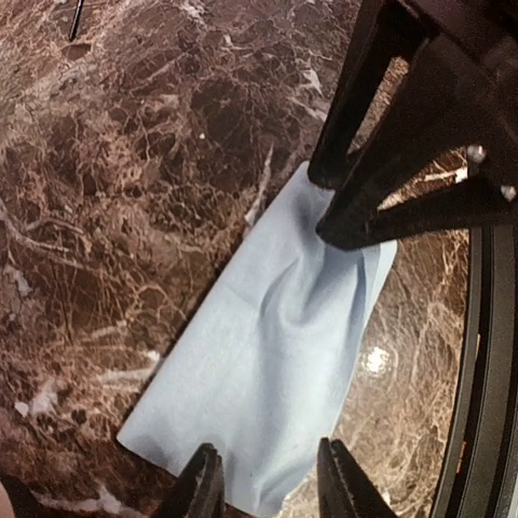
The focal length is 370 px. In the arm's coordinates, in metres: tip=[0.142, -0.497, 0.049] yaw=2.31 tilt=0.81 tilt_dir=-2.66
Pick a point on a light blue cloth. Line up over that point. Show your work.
Light blue cloth: at (254, 380)
Going straight down, the gripper lands at: (247, 442)
Offset right in the image ≈ 0.003 m
Offset up in the image ≈ 0.023 m
Image right, in the arm's axes = (cos(yaw), sin(yaw)) = (cos(2.31), sin(2.31)) = (-0.674, 0.739)
Image up, in the arm's axes = (-sin(yaw), cos(yaw)) = (-0.739, -0.674)
Move = offset right * image right + offset up * image up = 0.003 * (-0.674, 0.739) + 0.023 * (-0.739, -0.674) = (-0.019, -0.013) m
New position = tip + move = (0.142, -0.497) + (-0.019, -0.013) = (0.123, -0.510) m
Length of the move = sqrt((-0.019)^2 + (-0.013)^2) = 0.023 m
Lined up before the move (within 0.02 m)? 0.023 >= 0.02, so no
